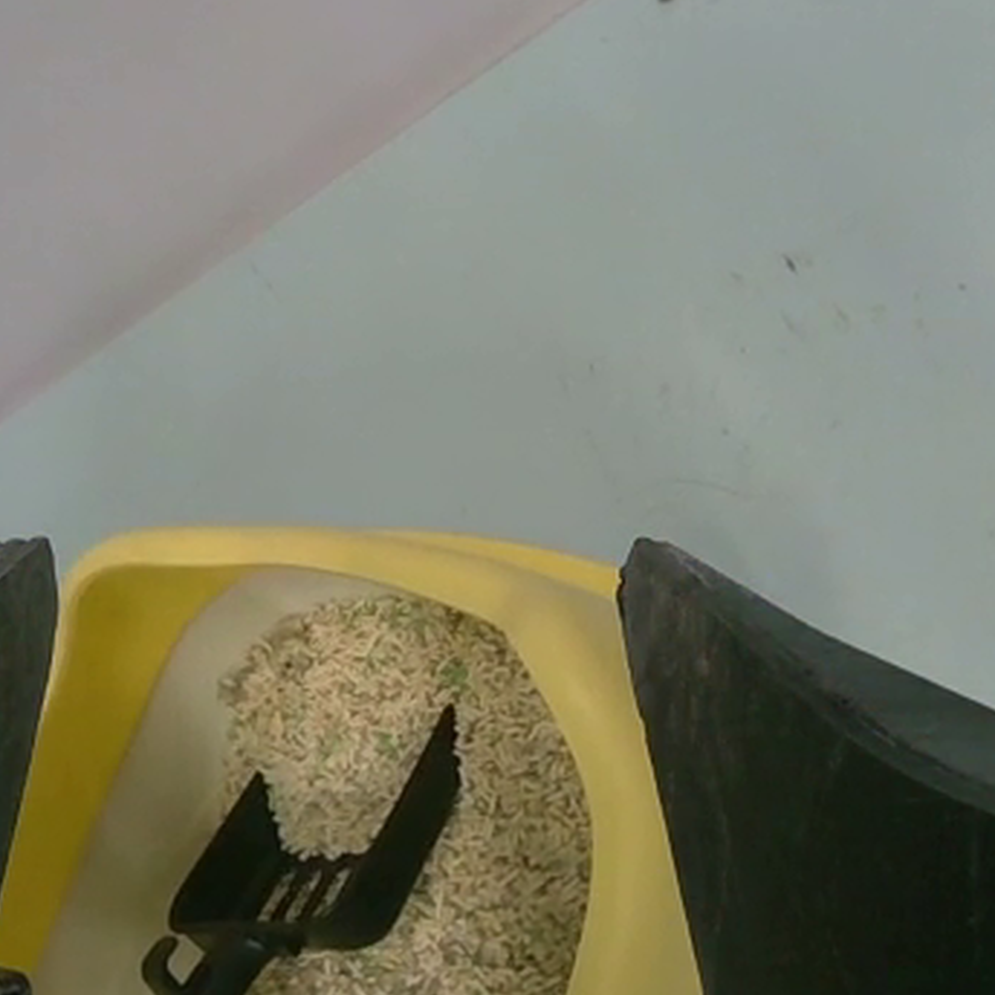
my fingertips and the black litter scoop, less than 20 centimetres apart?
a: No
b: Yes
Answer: a
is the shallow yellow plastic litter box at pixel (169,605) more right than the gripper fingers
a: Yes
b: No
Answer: b
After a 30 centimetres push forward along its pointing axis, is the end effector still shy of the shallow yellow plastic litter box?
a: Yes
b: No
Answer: b
